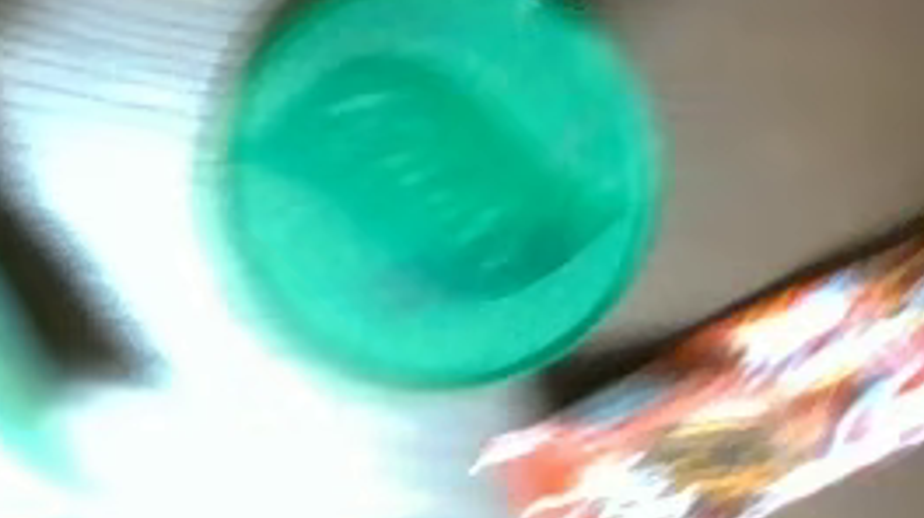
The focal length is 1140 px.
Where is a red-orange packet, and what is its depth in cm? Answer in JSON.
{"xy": [838, 372], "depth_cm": 25.6}
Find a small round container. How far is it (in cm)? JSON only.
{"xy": [432, 194], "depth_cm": 15.2}
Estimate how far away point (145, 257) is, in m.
0.256
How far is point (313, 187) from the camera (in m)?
0.151
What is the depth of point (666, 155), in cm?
25.4
